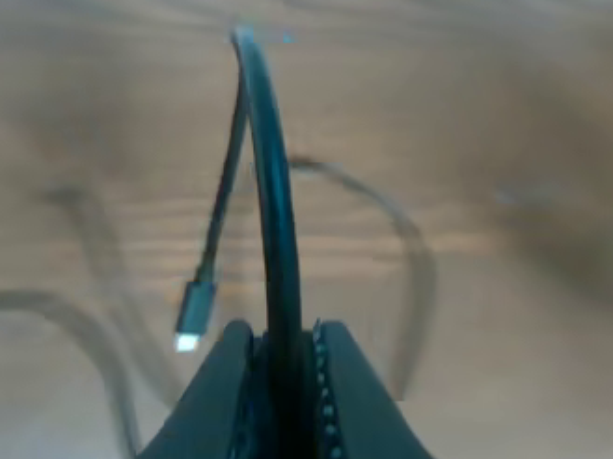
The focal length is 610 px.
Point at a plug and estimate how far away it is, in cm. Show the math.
Pixel: (198, 290)
Edge pixels: (185, 351), (202, 281)
Apparent size = sqrt((202 - 185)**2 + (351 - 281)**2) = 72 px
Actual size ~ 4.5 cm
Distance = focal length * actual size / apparent size = 610 * 4.5 / 72 = 38.1 cm
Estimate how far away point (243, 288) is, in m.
0.41
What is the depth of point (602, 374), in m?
0.50
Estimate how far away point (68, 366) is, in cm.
35.2
